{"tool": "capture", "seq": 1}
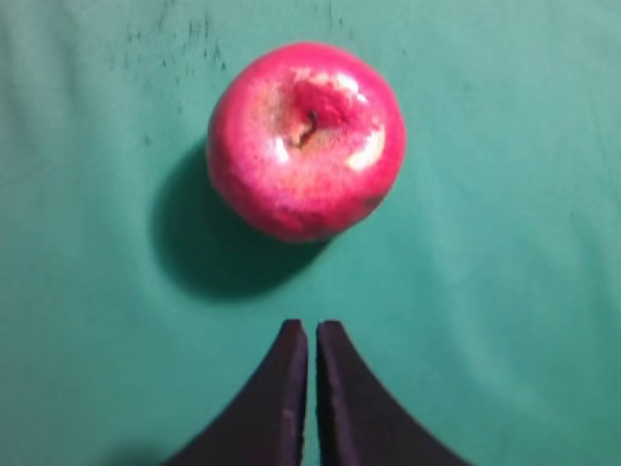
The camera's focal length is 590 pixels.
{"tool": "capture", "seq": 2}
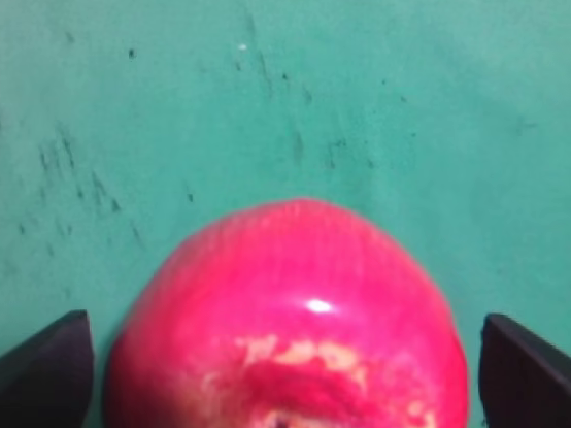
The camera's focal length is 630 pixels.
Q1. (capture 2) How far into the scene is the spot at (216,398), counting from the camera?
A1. 8.6cm

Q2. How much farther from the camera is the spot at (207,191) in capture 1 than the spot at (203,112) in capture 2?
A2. 6.9cm

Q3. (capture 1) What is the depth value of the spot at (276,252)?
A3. 21.7cm

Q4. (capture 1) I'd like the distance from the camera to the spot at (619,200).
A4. 24.2cm

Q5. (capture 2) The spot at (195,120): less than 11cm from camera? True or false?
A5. false

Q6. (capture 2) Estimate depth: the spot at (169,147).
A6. 14.6cm

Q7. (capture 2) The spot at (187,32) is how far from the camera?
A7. 14.9cm

